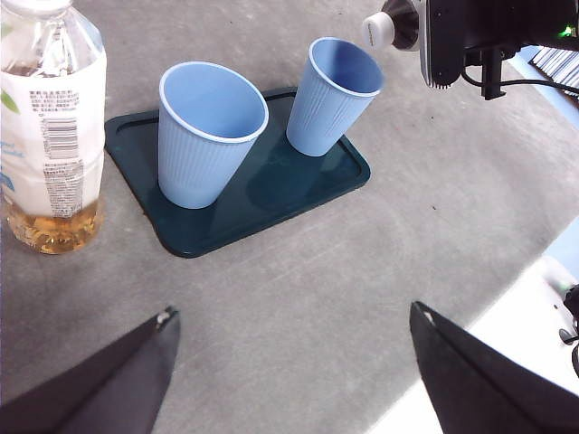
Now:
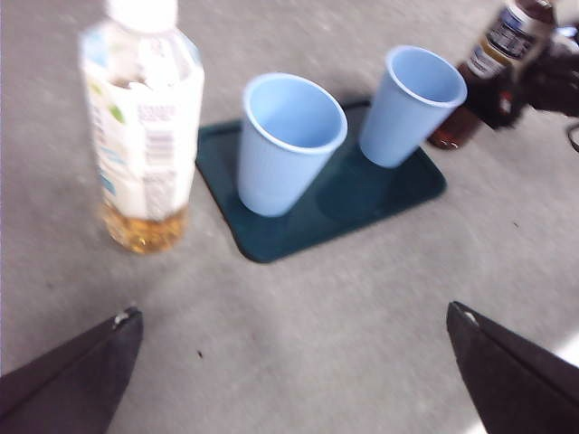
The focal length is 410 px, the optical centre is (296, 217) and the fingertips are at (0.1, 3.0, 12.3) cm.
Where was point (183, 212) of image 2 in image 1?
[96, 208]
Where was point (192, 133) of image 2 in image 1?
[98, 122]
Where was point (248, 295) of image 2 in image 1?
[173, 290]
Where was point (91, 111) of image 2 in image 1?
out of view
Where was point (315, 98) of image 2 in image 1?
[234, 86]
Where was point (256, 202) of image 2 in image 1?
[178, 194]
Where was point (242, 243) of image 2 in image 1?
[164, 237]
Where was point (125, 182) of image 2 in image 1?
[24, 176]
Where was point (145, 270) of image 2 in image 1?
[56, 272]
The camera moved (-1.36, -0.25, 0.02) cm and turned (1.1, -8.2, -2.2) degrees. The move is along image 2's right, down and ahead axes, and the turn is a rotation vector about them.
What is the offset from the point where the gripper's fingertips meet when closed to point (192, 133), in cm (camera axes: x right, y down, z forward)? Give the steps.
In image 1: (98, 122)
Lens distortion: small
Corrected for the turn = (98, 122) rotated by (-1.1, 8.2, 2.2) degrees = (170, 129)
Parallax in x = 170 − 192 = -22 px
Pixels from centre = 170 − 296 = -126 px
Depth = (focal length × move right − pixels from centre × move ahead) ÷ parallax = (410 × (-1.36) − (-126) × 0.02) ÷ (-22) = (-557.6 − (-2.52)) ÷ (-22) = -555.08 ÷ (-22) = 25.2 cm
Right of the camera = (x − centre x) × depth ÷ focal length = (192 − 296) × 25.2 ÷ 410 = -6.4 cm
Down from the camera = (y − centre y) × depth ÷ focal length = (133 − 217) × 25.2 ÷ 410 = -5.2 cm
From the fingertips = (right, down, depth) − fingertips = (-6.4, -5.2, 25.2) − (0.1, 3.0, 12.3) = (-6.5, -8.2, 12.9) cm
Would closing now pinch that exact spot? no
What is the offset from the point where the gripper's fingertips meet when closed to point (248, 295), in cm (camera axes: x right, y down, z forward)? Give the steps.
In image 1: (173, 290)
Lens distortion: small
Corrected for the turn = (173, 290) rotated by (-1.1, 8.2, 2.2) degrees = (232, 292)
Parallax in x = 232 − 248 = -16 px
Pixels from centre = 232 − 296 = -64 px
Depth = (focal length × move right − pixels from centre × move ahead) ÷ parallax = (410 × (-1.36) − (-64) × 0.02) ÷ (-16) = (-557.6 − (-1.28)) ÷ (-16) = -556.32 ÷ (-16) = 34.8 cm
Right of the camera = (x − centre x) × depth ÷ focal length = (248 − 296) × 34.8 ÷ 410 = -4.1 cm
Down from the camera = (y − centre y) × depth ÷ focal length = (295 − 217) × 34.8 ÷ 410 = 6.6 cm
From the fingertips = (right, down, depth) − fingertips = (-4.1, 6.6, 34.8) − (0.1, 3.0, 12.3) = (-4.2, 3.6, 22.5) cm
Would closing now pinch that exact spot? no
